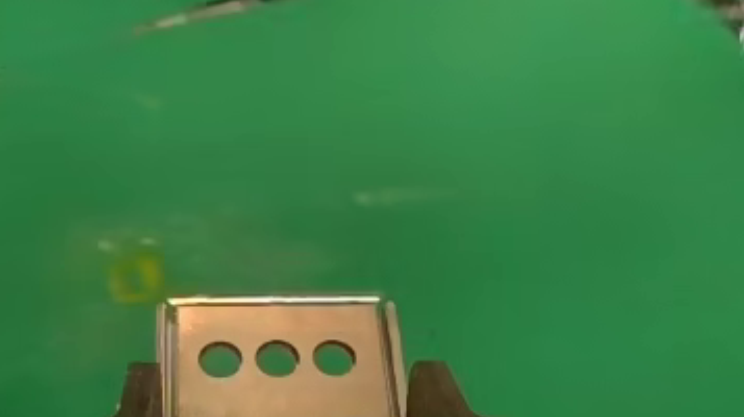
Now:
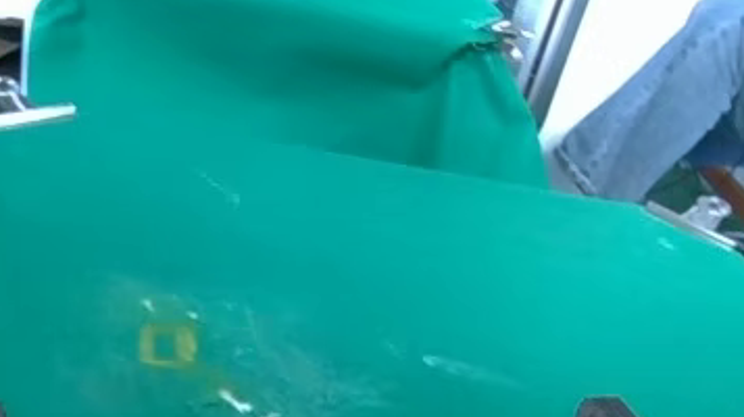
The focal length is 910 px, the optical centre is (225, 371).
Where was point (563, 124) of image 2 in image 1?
out of view
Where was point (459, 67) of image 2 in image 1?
out of view
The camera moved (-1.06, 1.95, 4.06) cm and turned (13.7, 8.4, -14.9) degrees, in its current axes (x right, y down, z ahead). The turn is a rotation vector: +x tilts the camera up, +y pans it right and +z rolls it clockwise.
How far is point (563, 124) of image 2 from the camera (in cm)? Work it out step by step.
Match in image 1: out of view, so can't triangulate
Depth ≈ 172.2 cm
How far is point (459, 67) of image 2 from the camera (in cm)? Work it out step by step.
Match in image 1: out of view, so can't triangulate
Depth ≈ 116.0 cm
